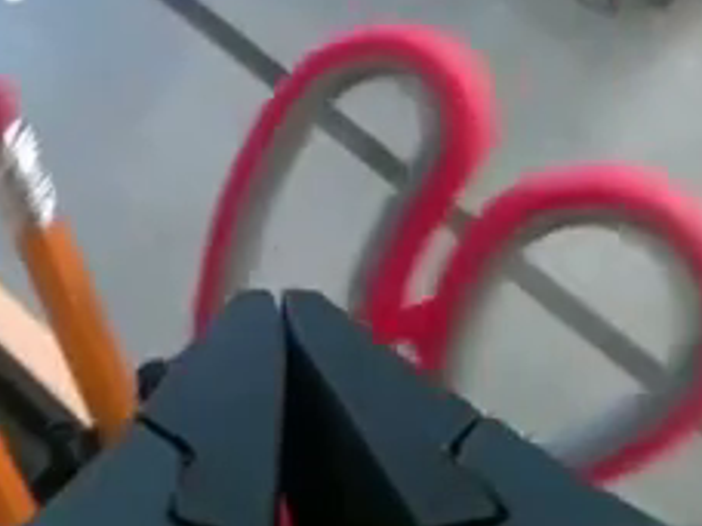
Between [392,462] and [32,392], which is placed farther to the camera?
[32,392]

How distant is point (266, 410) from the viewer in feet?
0.25

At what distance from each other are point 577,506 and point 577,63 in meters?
2.36

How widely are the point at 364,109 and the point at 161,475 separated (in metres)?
1.83

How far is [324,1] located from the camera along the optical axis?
2.02m

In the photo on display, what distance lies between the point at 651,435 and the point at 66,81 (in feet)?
4.93

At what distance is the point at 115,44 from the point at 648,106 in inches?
49.82

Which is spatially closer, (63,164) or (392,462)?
(392,462)

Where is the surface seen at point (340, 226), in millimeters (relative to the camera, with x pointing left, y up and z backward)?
(24, 63, -1643)

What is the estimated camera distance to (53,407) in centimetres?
23.8

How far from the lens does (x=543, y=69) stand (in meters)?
2.24

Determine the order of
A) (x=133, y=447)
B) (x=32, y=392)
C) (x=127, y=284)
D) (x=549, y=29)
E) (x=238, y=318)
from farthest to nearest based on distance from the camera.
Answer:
(x=549, y=29) → (x=127, y=284) → (x=32, y=392) → (x=238, y=318) → (x=133, y=447)

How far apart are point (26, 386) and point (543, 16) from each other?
90.58 inches

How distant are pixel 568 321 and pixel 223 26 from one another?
79.7 cm

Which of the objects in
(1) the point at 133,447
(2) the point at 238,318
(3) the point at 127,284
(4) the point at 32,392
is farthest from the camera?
(3) the point at 127,284

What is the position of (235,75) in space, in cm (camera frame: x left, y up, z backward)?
(20.7, 33.4, -173.9)

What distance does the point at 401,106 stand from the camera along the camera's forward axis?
1.93 metres

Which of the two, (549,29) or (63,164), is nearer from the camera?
(63,164)

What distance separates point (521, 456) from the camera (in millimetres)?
72

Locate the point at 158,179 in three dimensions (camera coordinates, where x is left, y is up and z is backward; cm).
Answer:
(29.7, 12.8, -150.0)

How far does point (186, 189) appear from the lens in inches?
59.64

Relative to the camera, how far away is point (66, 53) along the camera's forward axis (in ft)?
5.14

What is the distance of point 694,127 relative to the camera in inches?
93.40
